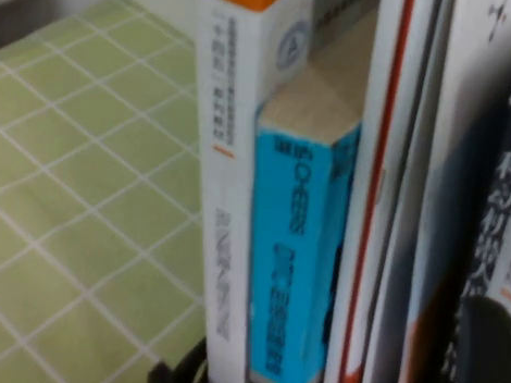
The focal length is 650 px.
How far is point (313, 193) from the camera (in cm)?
18.7
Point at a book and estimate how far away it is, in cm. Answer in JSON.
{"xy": [309, 133], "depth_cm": 18.0}
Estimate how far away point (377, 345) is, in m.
0.227
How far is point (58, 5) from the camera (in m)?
0.695
